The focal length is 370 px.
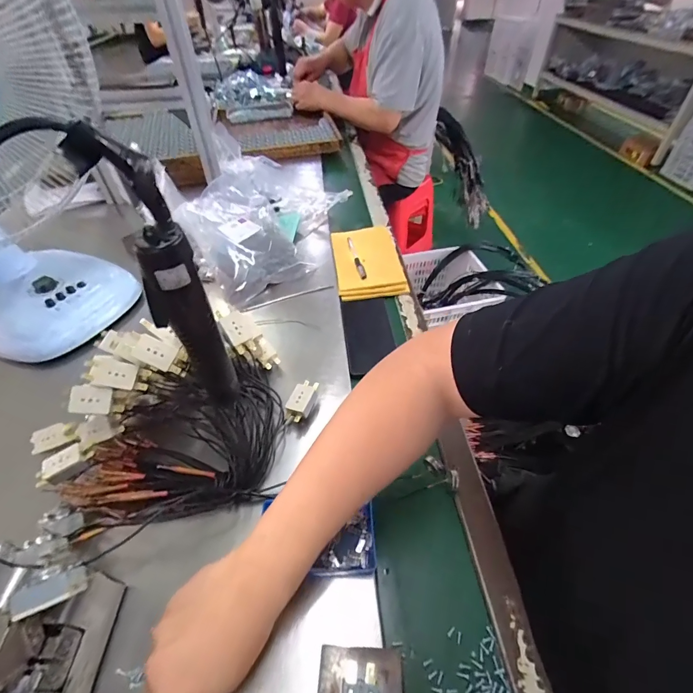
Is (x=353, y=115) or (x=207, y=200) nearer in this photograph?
(x=207, y=200)

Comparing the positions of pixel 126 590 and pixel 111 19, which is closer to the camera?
pixel 126 590

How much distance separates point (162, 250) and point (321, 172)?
37.09 inches

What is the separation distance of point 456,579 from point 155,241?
0.410 m

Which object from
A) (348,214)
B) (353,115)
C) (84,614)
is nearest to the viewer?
(84,614)

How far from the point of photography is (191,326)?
0.313 m

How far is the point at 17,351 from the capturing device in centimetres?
54.6

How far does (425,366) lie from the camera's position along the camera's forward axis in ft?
1.029

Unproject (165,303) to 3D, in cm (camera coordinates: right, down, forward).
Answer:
(-14.3, -3.4, 29.1)

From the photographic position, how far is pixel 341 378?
55.3 centimetres

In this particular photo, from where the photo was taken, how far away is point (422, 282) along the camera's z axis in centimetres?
173.6

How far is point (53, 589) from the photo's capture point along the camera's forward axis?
0.262 meters

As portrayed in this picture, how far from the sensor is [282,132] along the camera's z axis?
1.234 metres

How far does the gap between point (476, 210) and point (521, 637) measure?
2.341m

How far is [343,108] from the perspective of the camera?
1300mm

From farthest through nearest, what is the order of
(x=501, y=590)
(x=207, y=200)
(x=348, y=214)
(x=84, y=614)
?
(x=348, y=214) > (x=207, y=200) > (x=501, y=590) > (x=84, y=614)

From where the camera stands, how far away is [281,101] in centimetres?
152.3

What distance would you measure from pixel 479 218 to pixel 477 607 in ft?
7.688

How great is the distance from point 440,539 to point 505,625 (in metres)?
0.089

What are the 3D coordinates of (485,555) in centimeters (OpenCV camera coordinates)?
(14.3, 21.5, 37.9)

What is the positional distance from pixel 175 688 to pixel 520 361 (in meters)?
0.334

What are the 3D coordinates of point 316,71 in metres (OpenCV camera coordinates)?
(-0.115, -1.046, 1.399)
